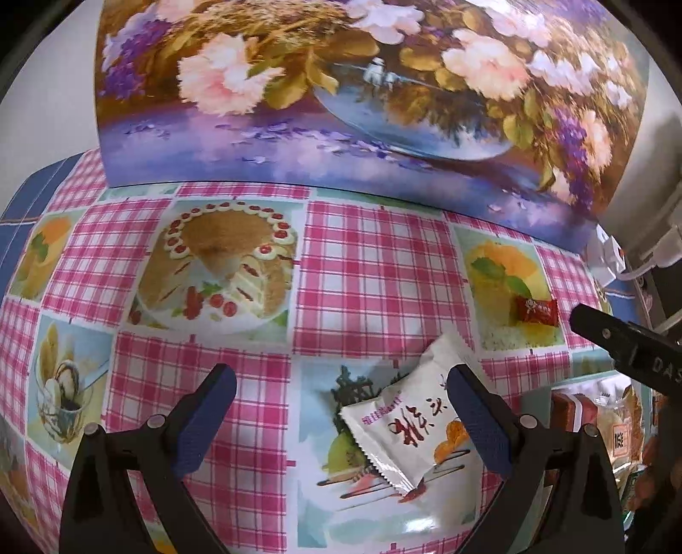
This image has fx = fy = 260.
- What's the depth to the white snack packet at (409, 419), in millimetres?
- 119 millimetres.
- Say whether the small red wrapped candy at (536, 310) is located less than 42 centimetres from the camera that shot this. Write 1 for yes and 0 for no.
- 1
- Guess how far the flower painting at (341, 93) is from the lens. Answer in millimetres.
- 152 millimetres.
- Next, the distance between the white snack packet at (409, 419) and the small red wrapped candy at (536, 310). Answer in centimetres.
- 14.5 centimetres.
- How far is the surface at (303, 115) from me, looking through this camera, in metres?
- 0.164 metres.
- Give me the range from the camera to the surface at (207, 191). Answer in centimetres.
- 19.7 centimetres.
